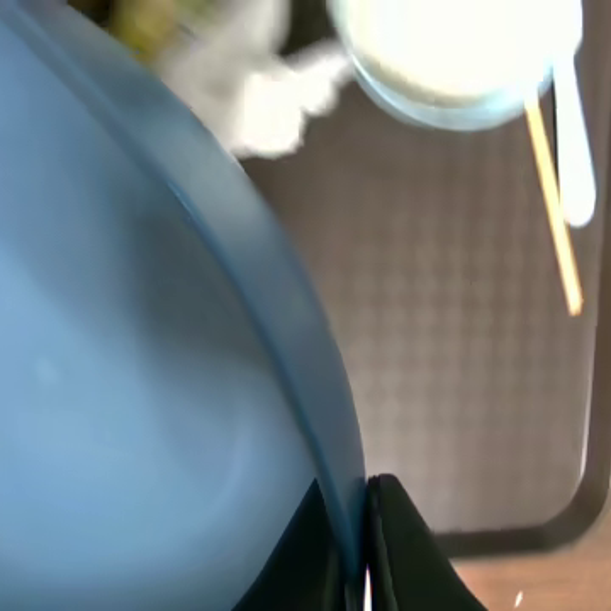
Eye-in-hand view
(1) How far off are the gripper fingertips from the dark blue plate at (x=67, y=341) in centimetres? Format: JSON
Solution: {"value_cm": 7}
